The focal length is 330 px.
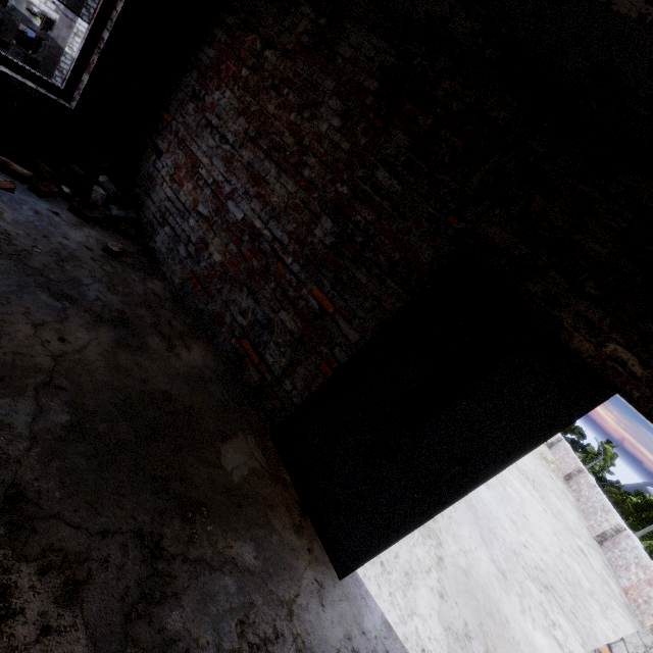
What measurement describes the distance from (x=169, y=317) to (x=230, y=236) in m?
1.00

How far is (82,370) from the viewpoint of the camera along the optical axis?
7.06ft

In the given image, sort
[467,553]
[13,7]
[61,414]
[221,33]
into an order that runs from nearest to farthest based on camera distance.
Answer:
1. [61,414]
2. [221,33]
3. [467,553]
4. [13,7]

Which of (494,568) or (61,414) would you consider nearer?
(61,414)

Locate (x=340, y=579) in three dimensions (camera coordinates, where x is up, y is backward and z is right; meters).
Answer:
(-1.82, -2.35, 0.10)

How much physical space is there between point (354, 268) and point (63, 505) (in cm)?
227

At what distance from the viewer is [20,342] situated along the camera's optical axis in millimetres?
2012

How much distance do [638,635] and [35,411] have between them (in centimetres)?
375

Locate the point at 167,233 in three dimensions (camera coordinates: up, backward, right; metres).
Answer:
(1.06, -3.71, -1.81)

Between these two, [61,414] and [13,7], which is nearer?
[61,414]

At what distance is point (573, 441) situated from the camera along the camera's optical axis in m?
56.0

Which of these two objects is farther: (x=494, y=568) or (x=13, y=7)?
(x=13, y=7)

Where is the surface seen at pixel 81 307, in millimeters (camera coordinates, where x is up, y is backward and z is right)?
(146, -2525, -1898)

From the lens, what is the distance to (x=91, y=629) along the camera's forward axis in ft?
4.44

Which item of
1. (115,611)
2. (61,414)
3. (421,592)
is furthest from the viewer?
(421,592)

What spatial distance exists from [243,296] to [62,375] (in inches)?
60.1

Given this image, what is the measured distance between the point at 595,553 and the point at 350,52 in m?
11.2

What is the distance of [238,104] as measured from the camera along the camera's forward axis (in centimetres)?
330

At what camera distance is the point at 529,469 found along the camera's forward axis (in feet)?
31.3

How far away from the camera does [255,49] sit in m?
3.23

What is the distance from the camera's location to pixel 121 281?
10.1ft

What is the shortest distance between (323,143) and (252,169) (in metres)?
0.79

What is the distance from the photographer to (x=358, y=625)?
2195 millimetres
